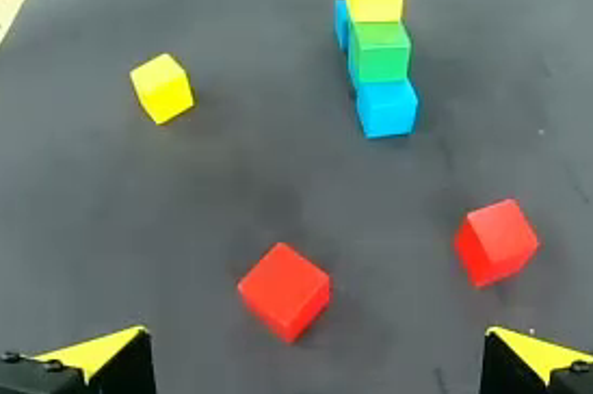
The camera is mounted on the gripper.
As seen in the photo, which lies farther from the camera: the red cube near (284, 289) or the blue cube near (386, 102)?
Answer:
blue cube
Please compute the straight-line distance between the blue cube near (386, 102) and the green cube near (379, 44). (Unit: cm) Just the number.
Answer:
3.6
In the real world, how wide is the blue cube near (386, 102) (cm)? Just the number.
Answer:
3.6
